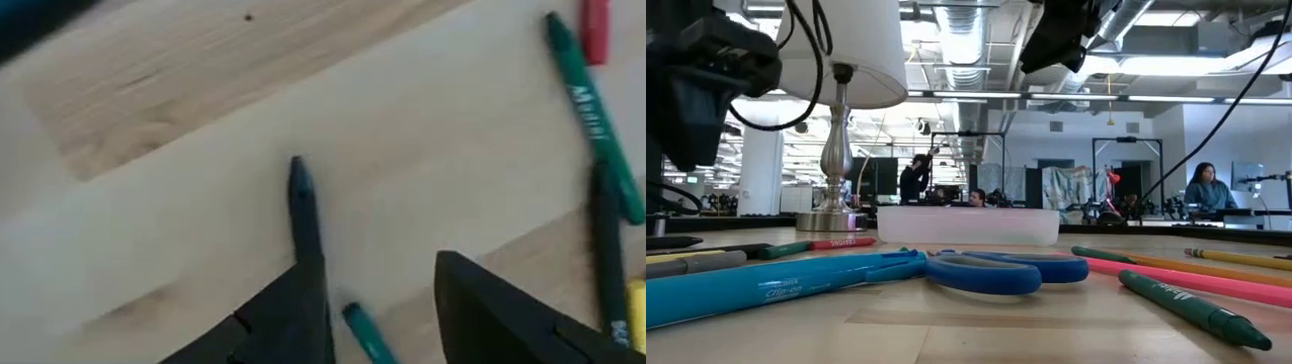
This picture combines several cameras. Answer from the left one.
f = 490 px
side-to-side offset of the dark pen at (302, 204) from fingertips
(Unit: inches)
0.9 inches to the left
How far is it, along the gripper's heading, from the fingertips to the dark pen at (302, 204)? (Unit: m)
0.060 metres
